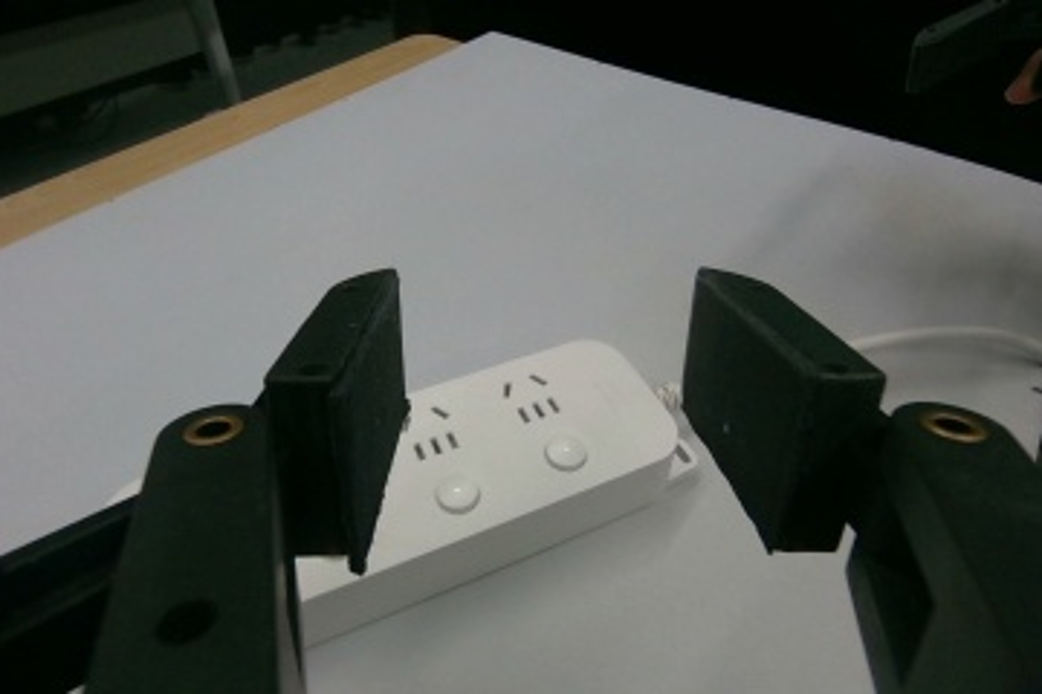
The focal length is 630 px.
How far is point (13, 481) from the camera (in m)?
0.26
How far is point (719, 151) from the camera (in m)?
0.45
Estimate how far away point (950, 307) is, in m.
0.33
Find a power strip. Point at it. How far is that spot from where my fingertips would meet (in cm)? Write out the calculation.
Where the fingertips would meet: at (531, 320), depth ~ 10.8 cm
Power strip: at (542, 449), depth ~ 23.2 cm
Ahead = object depth - fingertip depth = 23.2 - 10.8 = 12.4 cm
Right of the fingertips ~ 0.9 cm
Down from the fingertips ~ 4.2 cm
Distance = sqrt(ahead**2 + right**2 + down**2) = sqrt(12.4**2 + 0.9**2 + 4.2**2) = 13.1 cm
